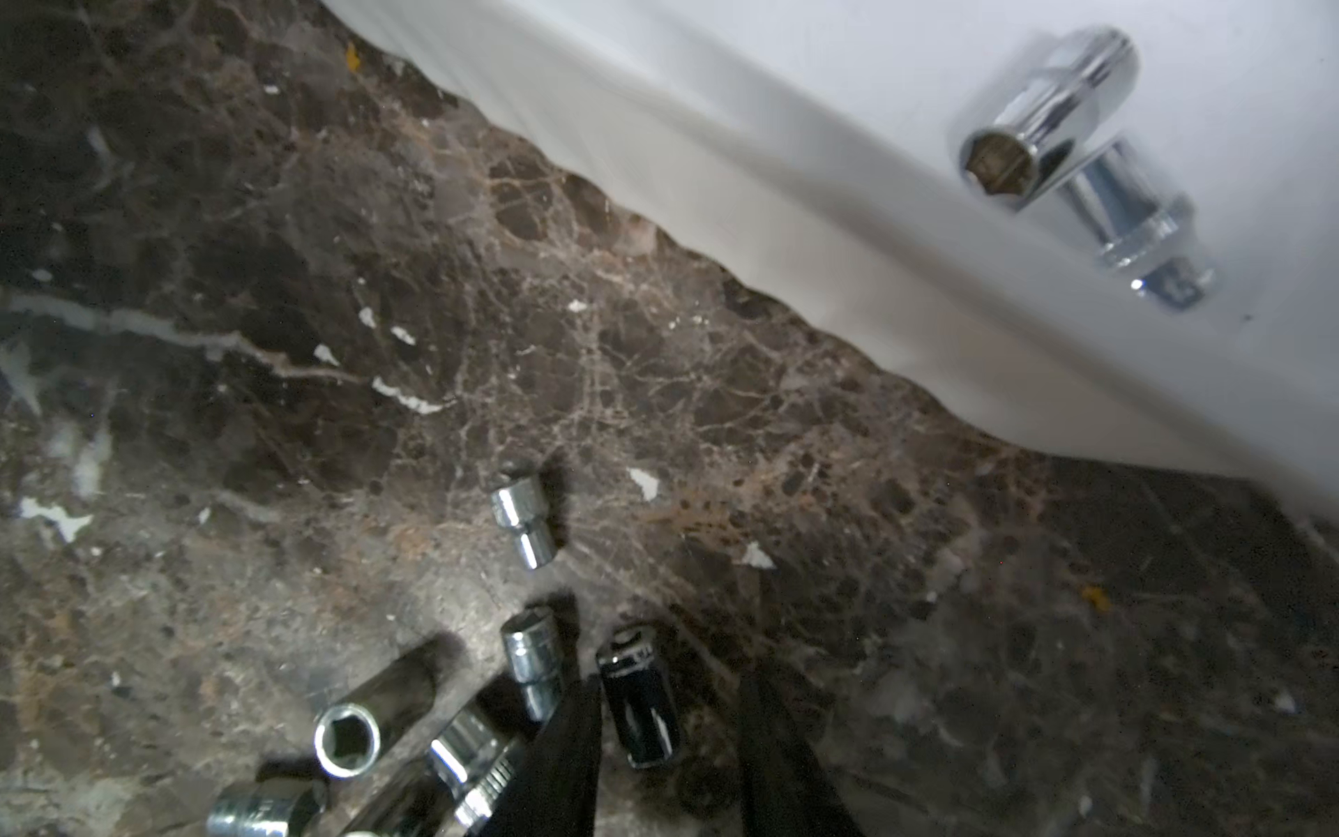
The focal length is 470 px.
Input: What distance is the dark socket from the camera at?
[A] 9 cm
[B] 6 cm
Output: [A]
